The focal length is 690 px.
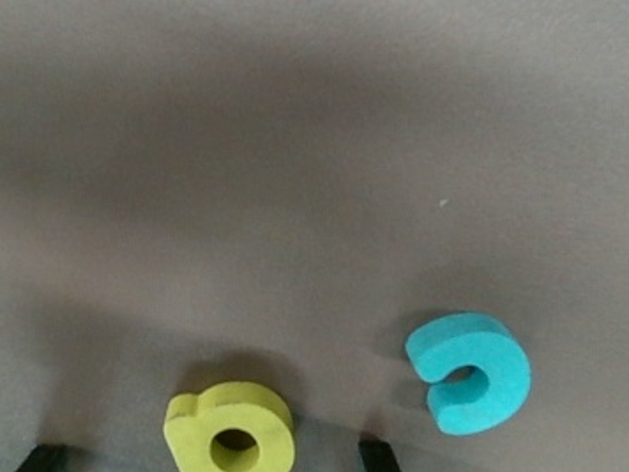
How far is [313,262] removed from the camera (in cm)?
13.4

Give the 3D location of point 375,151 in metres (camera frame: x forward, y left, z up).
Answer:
(0.126, -0.011, 0.016)

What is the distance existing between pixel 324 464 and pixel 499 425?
0.129 feet

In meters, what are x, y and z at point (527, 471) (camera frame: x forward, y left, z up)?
(0.162, -0.048, -0.053)

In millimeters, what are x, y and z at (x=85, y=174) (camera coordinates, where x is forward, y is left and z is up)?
(122, 42, 11)

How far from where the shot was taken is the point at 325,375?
145mm

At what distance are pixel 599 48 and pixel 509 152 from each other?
23 mm

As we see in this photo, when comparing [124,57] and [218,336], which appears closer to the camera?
[124,57]

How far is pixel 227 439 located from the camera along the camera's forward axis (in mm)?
149

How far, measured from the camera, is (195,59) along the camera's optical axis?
116 mm

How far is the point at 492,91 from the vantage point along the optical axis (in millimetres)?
124

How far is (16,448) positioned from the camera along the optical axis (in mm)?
145

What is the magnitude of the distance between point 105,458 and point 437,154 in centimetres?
9.6

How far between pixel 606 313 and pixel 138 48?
0.350 ft

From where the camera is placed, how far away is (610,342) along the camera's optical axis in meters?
0.149

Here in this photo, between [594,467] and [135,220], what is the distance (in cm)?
11.8

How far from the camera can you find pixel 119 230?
12.7cm

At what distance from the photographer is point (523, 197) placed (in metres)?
0.133

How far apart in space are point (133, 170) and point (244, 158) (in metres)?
0.020

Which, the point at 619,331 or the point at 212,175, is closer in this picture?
the point at 212,175
